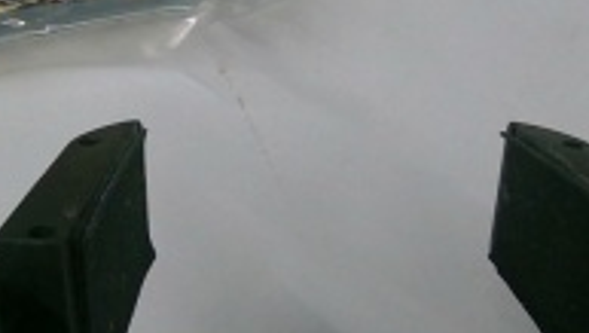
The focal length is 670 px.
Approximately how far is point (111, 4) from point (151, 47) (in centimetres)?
1.7

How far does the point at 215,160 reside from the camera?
17.0 cm

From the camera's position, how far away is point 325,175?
16.7cm

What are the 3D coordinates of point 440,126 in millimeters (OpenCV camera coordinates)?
(38, -10, 174)

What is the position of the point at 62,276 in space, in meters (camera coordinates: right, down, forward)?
(-0.025, 0.012, 0.070)

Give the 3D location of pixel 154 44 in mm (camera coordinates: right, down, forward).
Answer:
(-42, -37, 197)

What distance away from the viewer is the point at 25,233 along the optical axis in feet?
0.233

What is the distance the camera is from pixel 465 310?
14.5 cm

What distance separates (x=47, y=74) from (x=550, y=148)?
14.9cm

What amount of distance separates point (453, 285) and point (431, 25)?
0.272ft

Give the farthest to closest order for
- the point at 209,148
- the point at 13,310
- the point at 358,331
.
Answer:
the point at 209,148
the point at 358,331
the point at 13,310

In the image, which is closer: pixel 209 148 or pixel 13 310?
pixel 13 310

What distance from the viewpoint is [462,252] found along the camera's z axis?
15.3cm

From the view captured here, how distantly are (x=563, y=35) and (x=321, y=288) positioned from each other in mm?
105

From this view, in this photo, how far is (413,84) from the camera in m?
0.183

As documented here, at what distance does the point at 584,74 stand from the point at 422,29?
0.150 feet

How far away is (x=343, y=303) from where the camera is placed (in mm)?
147

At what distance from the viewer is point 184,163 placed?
0.170m

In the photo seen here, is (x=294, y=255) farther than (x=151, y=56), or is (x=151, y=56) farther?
(x=151, y=56)

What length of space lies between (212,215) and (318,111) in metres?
0.042

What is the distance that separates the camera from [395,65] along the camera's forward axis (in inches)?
7.38

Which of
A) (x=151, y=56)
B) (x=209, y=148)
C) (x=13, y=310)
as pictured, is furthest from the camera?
(x=151, y=56)

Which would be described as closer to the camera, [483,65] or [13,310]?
[13,310]
